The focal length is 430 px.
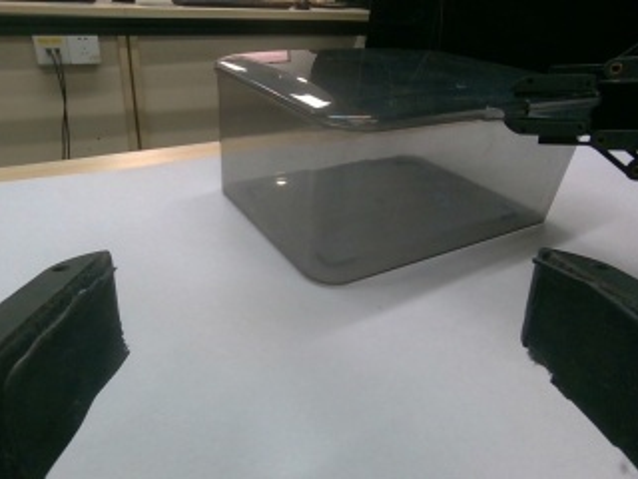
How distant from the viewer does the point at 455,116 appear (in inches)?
9.38

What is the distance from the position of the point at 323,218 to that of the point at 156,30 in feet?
3.193

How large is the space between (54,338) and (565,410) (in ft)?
0.685

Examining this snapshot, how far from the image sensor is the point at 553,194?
342 millimetres

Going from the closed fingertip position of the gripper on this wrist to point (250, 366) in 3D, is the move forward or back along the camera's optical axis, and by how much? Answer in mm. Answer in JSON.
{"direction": "forward", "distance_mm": 84}

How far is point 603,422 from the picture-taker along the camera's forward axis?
80 mm

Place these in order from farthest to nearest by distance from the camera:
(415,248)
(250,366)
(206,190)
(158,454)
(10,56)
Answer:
(10,56), (206,190), (415,248), (250,366), (158,454)

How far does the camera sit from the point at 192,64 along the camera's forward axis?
4.688 feet

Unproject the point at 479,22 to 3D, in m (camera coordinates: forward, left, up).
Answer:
(1.388, -0.493, 0.671)

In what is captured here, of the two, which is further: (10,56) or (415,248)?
(10,56)

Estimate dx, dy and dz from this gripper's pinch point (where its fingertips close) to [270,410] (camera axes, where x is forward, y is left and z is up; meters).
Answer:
(0.065, 0.019, -0.064)

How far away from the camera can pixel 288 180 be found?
253 millimetres

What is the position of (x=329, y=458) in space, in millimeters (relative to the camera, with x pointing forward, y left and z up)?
(165, -4, -83)

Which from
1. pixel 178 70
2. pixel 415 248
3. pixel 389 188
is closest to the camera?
pixel 389 188

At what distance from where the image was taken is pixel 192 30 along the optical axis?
103.6cm

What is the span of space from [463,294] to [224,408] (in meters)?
0.157

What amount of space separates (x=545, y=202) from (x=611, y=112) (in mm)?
111

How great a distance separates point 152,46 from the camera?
4.367 ft

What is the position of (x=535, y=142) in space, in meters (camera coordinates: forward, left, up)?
(0.293, -0.139, 0.063)

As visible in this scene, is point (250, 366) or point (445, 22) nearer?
point (250, 366)

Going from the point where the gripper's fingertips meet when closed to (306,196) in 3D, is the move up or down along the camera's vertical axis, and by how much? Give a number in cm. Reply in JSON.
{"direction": "up", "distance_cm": 3.1}

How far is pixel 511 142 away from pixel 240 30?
1009mm

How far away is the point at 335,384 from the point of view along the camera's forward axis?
0.640ft

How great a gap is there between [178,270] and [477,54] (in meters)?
1.456

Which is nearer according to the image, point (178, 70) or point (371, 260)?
point (371, 260)

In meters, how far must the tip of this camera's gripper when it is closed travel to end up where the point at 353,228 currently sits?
0.129

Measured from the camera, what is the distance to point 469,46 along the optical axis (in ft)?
4.697
